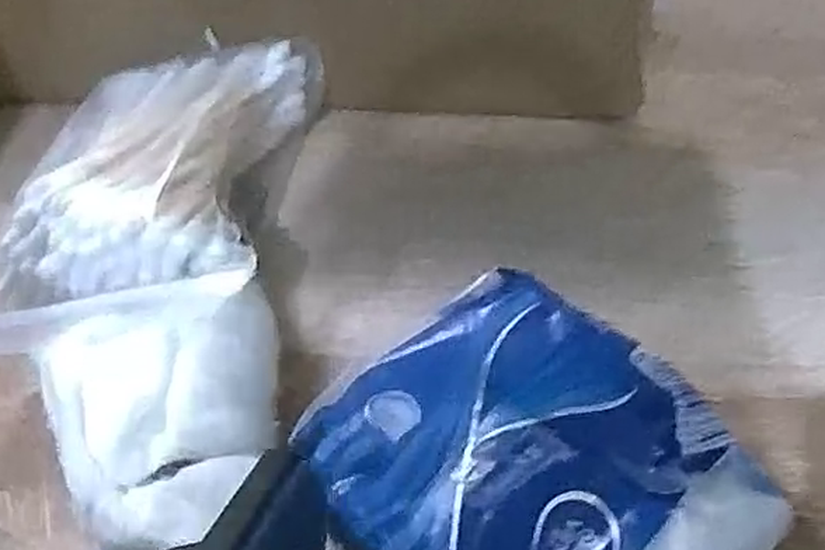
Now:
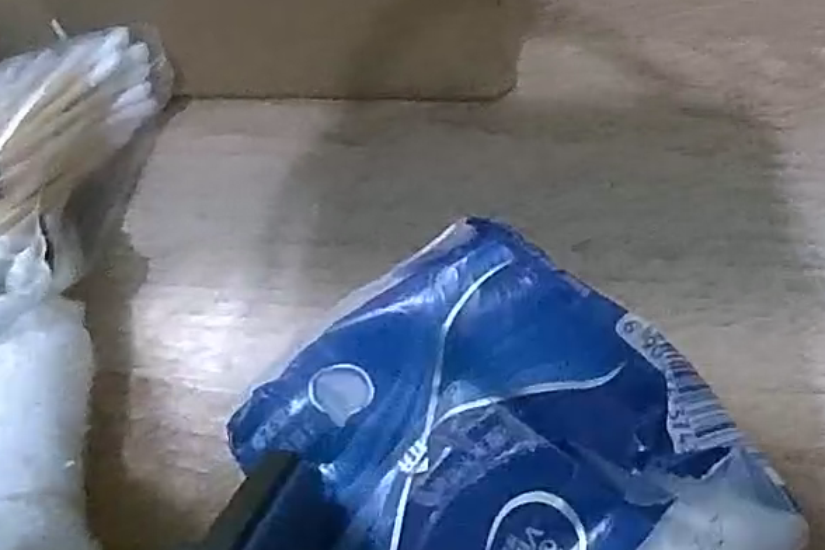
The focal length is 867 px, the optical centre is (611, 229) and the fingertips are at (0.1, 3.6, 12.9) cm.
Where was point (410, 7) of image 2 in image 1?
[553, 37]
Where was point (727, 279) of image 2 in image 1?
out of view
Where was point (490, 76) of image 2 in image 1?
[621, 99]
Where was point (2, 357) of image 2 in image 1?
[199, 332]
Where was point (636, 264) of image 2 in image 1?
[758, 259]
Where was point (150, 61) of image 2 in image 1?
[307, 72]
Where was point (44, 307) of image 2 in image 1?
[241, 287]
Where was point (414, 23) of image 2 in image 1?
[555, 51]
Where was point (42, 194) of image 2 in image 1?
[214, 188]
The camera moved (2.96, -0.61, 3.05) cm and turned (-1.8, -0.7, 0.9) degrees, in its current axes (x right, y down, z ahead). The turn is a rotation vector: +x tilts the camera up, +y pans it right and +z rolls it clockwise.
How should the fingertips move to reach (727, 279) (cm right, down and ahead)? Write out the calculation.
In image 1: out of view, so can't triangulate
Estimated depth ≈ 15.0 cm
Right of the camera = (x - centre x) × depth / focal length = (727 - 611) × 15.0 / 867 = 2.0 cm
Down from the camera = (y - centre y) × depth / focal length = (279 - 229) × 15.0 / 867 = 0.9 cm
From the fingertips = (right, down, depth) - fingertips = (2.0, 0.9, 15.0) - (0.1, 3.6, 12.9) = (1.9, -2.7, 2.1) cm
Is that point where the fingertips would close? no
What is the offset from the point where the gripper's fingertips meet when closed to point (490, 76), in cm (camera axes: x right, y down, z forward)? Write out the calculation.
In image 1: (621, 99)
Lens distortion: small
Without the rotation = (621, 99) rotated by (1.8, 0.7, -0.9) degrees = (629, 71)
Parallax in x = 629 - 490 = 139 px
Pixels from centre = 629 - 611 = 18 px
Depth = (focal length × move right - pixels from centre × move ahead) / parallax = (867 × 2.96 - 18 × 3.05) / 139 = (2566.32 - 54.9) / 139 = 2511.42 / 139 = 18.1 cm
Right of the camera = (x - centre x) × depth / focal length = (490 - 611) × 18.1 / 867 = -2.5 cm
Down from the camera = (y - centre y) × depth / focal length = (76 - 229) × 18.1 / 867 = -3.2 cm
From the fingertips = (right, down, depth) - fingertips = (-2.5, -3.2, 18.1) - (0.1, 3.6, 12.9) = (-2.6, -6.8, 5.2) cm
Is that point where the fingertips would close? no
